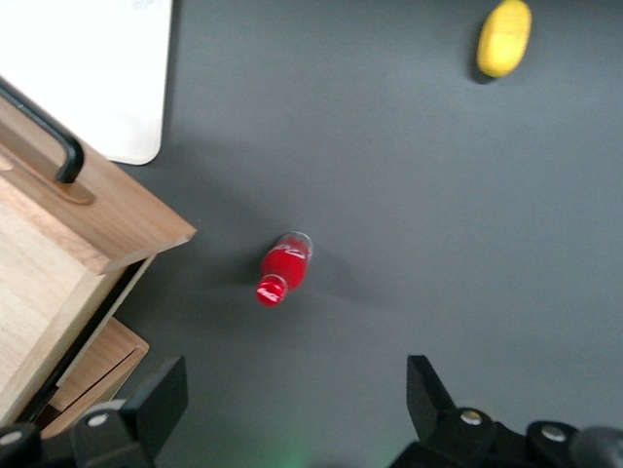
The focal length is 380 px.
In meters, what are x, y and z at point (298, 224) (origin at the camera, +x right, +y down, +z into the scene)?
(-0.026, -0.014, 0.551)

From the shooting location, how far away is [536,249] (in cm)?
53.8

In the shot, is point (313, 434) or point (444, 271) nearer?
point (444, 271)

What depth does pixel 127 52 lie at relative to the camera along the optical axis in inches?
20.14

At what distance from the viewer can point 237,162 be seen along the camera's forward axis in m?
0.537

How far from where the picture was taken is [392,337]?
0.579 m

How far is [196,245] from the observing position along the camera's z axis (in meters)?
0.566

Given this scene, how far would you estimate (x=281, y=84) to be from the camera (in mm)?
512

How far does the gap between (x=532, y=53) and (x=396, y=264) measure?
1.095 ft

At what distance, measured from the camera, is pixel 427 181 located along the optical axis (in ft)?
1.730

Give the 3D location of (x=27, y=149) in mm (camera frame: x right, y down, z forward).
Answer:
(-213, -63, 274)

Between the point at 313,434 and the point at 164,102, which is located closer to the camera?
the point at 164,102

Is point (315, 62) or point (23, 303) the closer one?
point (23, 303)

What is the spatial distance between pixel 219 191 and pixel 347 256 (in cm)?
21.0

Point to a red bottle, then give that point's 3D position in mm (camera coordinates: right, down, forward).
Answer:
(282, 268), at (-37, 38, 419)

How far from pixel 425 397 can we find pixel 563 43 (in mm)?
557

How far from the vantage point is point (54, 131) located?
26.5 cm

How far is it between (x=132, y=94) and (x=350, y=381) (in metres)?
0.539
